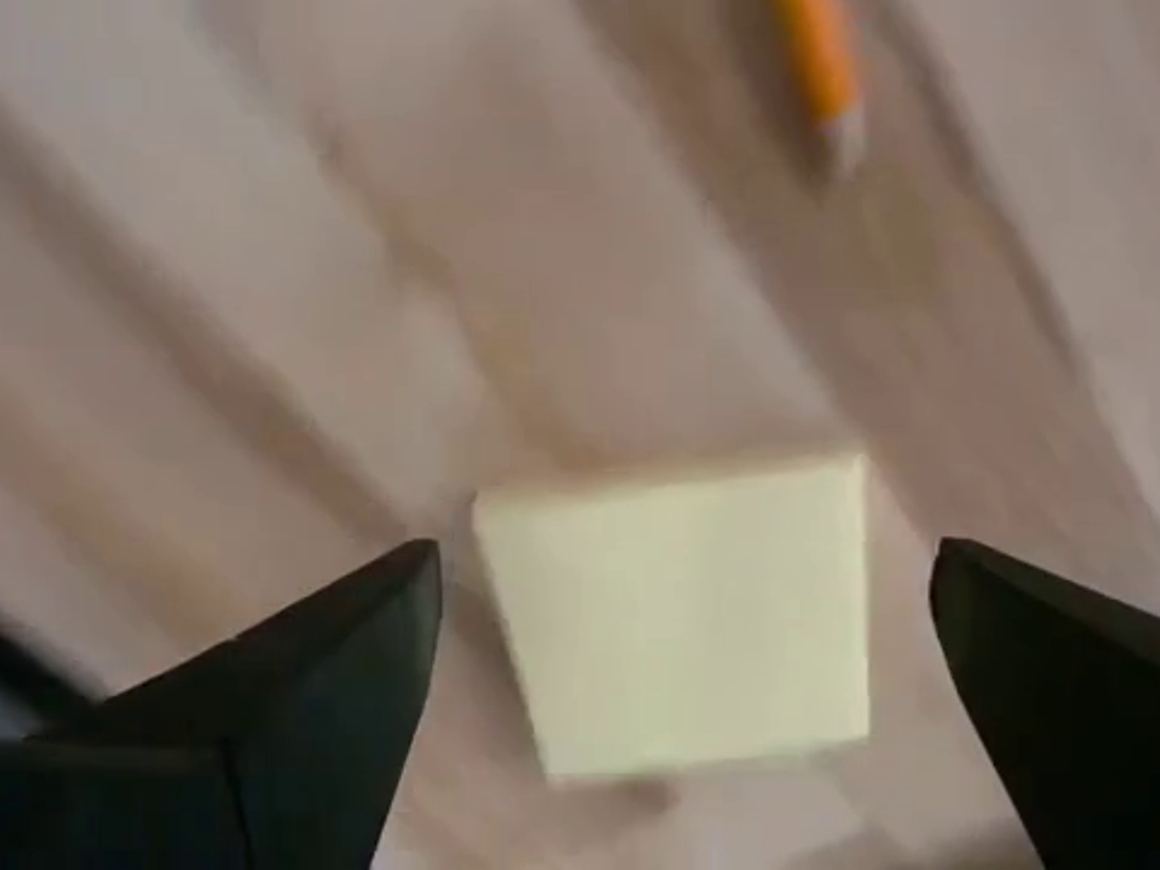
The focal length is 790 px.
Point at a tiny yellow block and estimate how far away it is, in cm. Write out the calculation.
Position in the image: (680, 576)
Endpoints: (508, 638), (864, 600)
Size in the image = √((864 - 508)² + (638 - 600)²) = 358 px
True size ≈ 7.8 cm
Distance from the camera = focal length × true size / size in the image = 790 × 7.8 / 358 = 17.2 cm
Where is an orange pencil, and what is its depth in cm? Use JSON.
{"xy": [825, 44], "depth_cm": 12.4}
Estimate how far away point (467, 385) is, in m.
0.15
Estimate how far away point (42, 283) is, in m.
0.14
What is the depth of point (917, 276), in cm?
14.4
